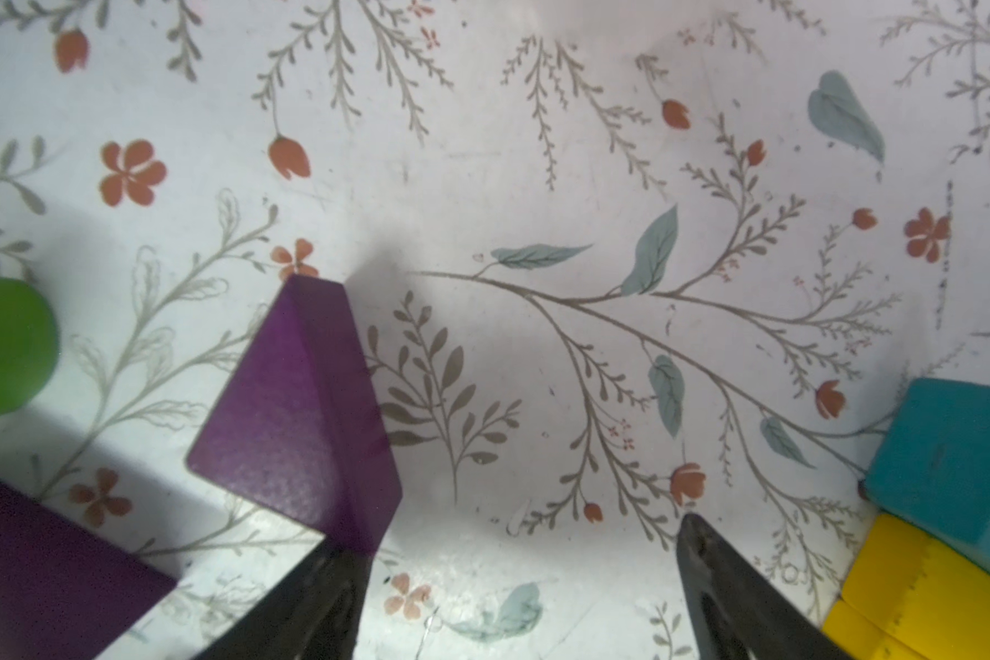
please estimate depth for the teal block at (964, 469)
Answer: Approximately 10.2 cm.
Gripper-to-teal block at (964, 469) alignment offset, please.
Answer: 12.0 cm right, 0.9 cm up.
